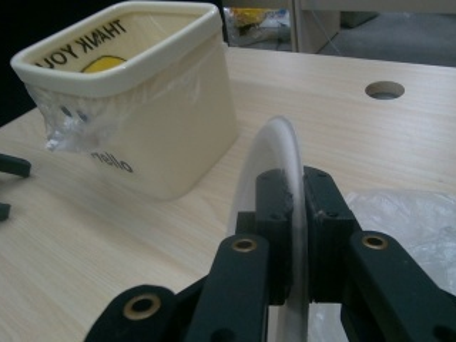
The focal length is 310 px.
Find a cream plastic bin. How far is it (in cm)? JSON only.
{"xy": [124, 77], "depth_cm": 23.0}
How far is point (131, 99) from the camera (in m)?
0.24
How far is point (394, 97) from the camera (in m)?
0.42
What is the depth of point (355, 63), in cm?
48.2
